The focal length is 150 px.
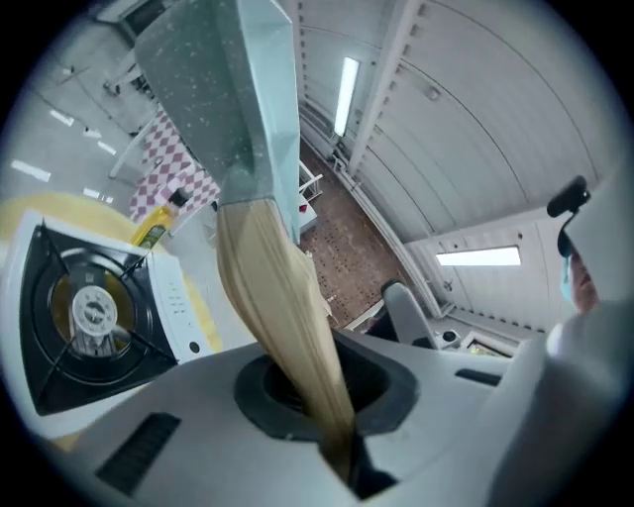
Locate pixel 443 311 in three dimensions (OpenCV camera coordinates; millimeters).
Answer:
(2685, 1219, 2577)

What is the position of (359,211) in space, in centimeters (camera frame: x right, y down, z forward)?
(84.3, -94.7, 306.2)

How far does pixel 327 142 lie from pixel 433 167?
6.860 feet

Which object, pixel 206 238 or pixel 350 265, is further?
pixel 350 265

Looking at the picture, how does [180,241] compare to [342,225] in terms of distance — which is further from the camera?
[342,225]

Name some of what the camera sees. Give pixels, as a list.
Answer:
- bottle (155, 230)
- wooden handle (282, 317)
- stove (90, 317)

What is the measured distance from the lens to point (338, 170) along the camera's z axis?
2.869m

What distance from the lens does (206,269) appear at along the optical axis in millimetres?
1457

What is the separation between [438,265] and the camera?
2.426 meters

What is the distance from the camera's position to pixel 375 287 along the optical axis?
2.959 metres

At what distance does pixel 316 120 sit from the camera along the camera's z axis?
93.14 inches

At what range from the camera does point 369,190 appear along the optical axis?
9.935 ft

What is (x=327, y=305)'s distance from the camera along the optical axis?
2757 millimetres

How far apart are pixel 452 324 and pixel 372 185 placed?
3.338 meters

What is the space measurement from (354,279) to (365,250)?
2.151ft

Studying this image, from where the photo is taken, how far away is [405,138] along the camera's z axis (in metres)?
1.472

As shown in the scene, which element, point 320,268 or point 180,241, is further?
point 320,268

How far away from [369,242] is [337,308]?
1.529 m
